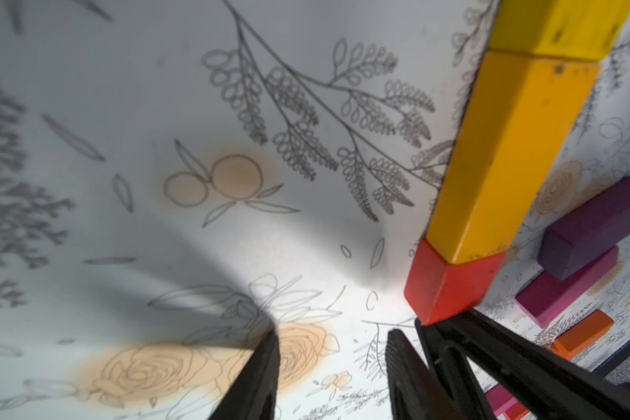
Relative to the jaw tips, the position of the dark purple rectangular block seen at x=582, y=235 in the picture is higher.
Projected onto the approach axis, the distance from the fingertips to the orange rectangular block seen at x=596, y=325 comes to 11.9 cm.
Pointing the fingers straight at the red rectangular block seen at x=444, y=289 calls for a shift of 4.1 cm right and 1.6 cm up.
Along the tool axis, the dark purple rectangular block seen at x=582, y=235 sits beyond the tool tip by 4.4 cm.
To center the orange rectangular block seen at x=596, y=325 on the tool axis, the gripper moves 27.0 cm right and 14.5 cm down.
